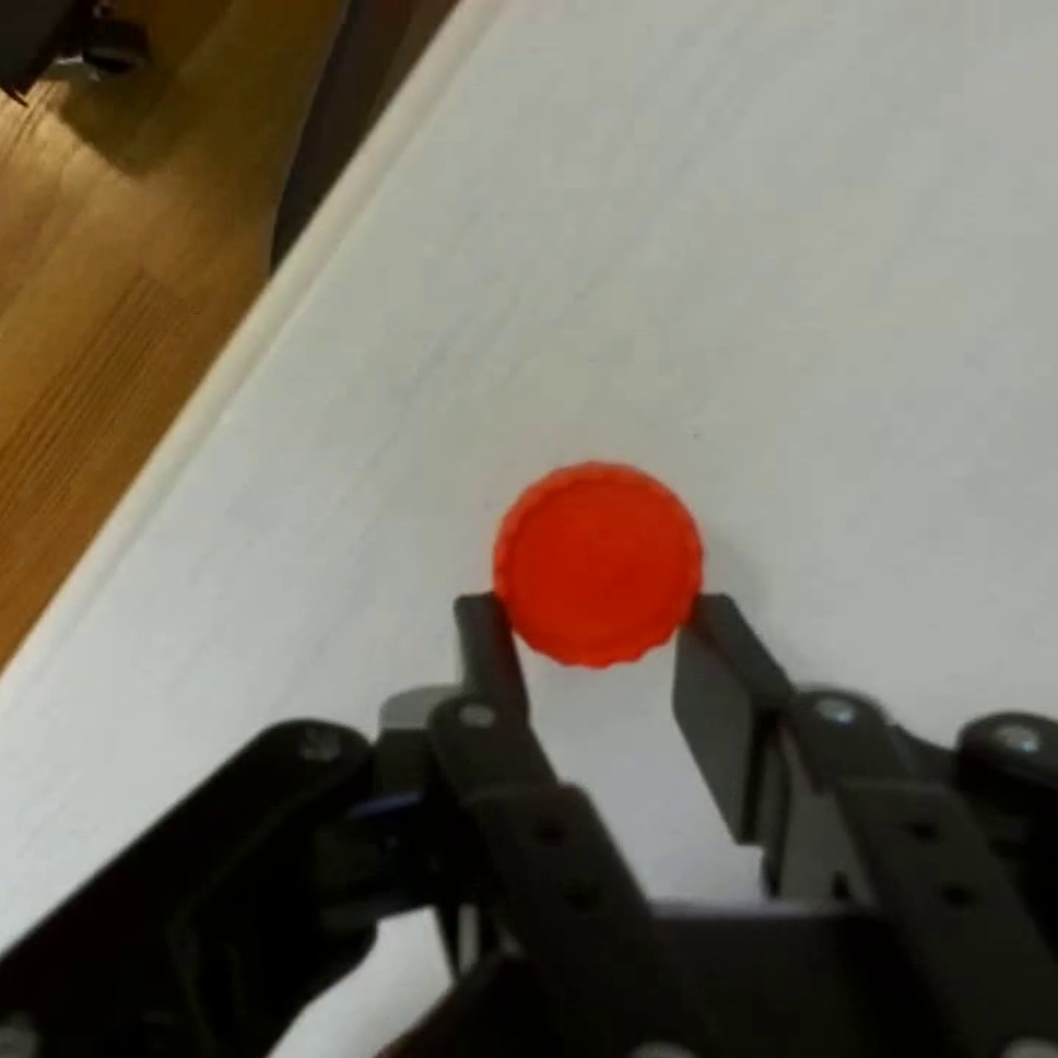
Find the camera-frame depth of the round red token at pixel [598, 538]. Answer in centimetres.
Roughly 16.4 cm from the viewpoint.

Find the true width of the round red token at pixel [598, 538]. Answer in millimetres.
Best guess: 31 mm.

